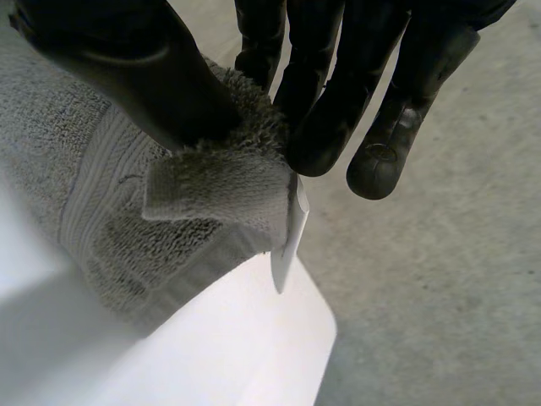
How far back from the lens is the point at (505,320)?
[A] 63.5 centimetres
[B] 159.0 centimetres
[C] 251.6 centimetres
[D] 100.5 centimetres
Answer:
A
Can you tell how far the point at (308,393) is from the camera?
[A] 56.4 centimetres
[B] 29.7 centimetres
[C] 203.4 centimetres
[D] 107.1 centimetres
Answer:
A
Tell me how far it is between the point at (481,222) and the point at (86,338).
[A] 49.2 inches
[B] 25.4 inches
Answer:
B
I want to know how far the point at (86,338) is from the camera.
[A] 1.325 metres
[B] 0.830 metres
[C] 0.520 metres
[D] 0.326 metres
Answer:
D
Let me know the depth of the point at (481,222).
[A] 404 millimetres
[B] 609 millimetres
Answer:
B
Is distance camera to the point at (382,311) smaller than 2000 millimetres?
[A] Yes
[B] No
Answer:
A
